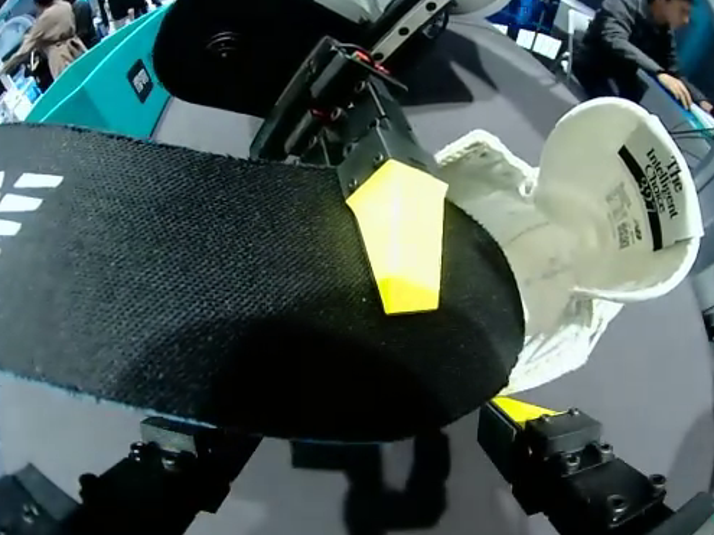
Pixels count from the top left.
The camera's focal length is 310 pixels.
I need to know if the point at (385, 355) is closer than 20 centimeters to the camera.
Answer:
Yes.
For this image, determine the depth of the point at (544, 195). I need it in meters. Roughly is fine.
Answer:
Somewhere near 0.11 meters.
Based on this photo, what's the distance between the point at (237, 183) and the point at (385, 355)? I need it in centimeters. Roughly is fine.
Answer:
Somewhere around 5 centimeters.
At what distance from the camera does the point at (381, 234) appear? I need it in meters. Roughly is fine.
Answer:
Close to 0.08 meters.
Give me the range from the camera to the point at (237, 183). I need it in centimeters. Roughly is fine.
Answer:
7 centimeters, roughly.
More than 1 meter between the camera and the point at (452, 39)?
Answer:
No.
